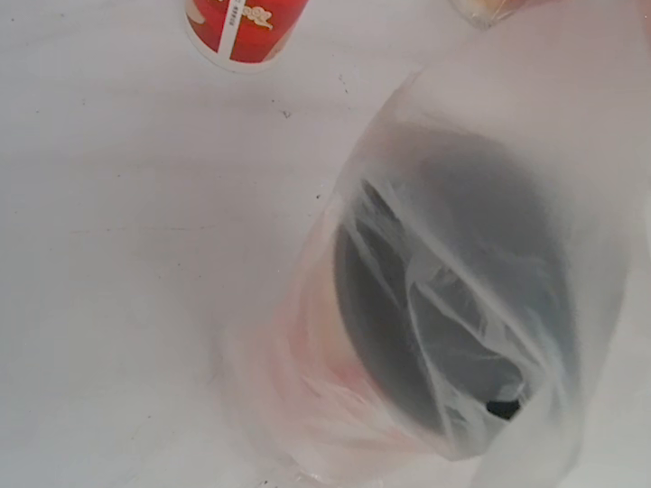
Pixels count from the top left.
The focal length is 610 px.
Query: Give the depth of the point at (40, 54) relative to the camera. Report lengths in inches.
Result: About 13.6 in
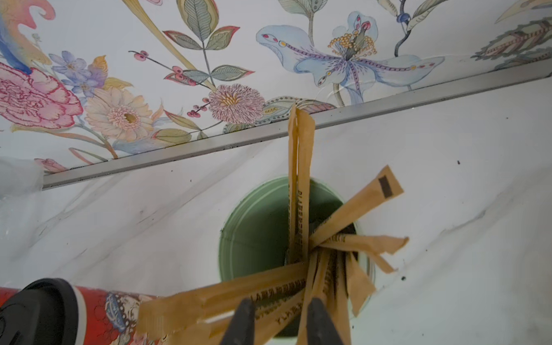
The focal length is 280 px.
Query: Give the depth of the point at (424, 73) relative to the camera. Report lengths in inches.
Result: About 14.4 in
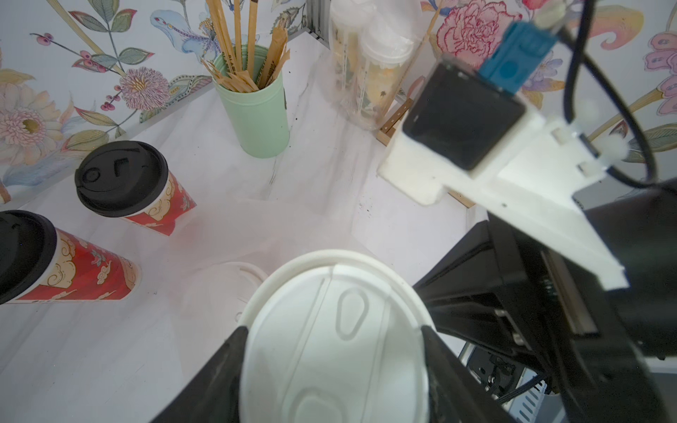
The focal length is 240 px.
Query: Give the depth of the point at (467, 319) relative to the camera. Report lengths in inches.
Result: About 5.1 in
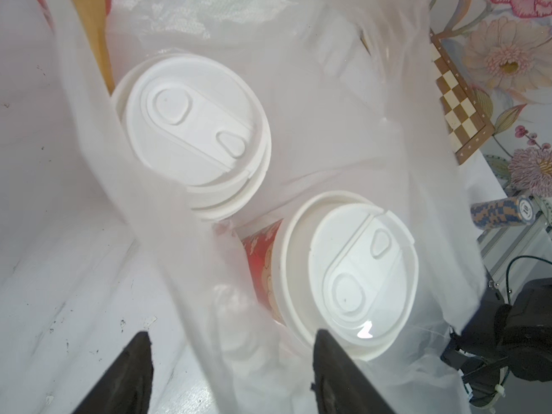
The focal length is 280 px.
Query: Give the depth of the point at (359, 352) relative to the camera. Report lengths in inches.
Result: About 6.4 in
